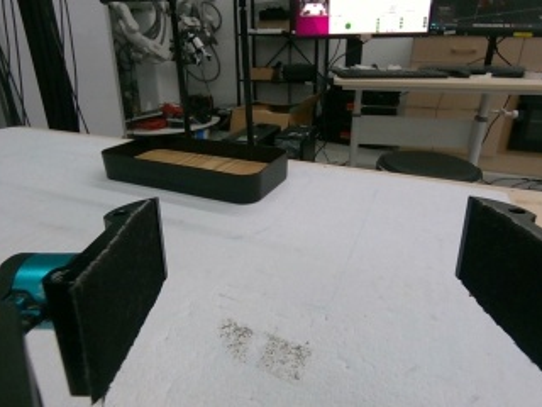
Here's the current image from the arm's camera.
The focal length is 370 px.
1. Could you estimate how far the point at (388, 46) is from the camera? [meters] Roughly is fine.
2.48
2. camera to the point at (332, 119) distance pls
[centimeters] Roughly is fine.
287
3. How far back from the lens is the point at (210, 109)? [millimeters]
3026
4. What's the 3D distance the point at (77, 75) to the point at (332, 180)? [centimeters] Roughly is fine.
185
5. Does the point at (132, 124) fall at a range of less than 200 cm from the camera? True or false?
False.
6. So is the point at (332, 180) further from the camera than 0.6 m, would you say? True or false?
False.
